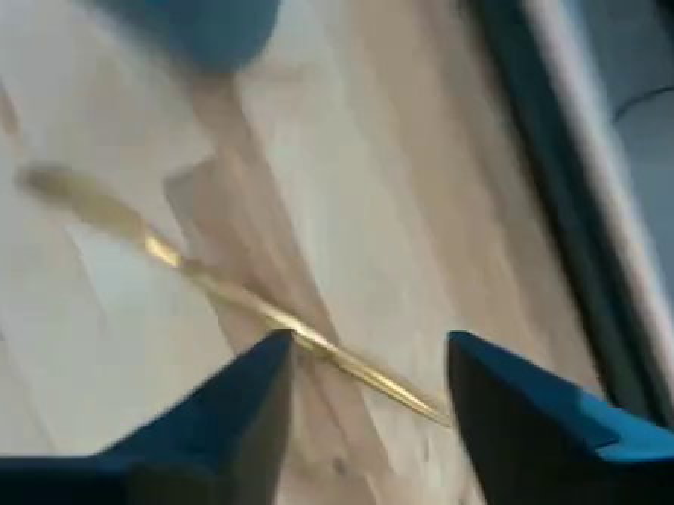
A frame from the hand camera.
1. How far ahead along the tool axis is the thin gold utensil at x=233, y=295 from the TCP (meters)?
0.109 meters
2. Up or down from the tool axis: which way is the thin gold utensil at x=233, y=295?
down
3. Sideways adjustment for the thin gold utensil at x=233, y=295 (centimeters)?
left: 5.8 centimeters
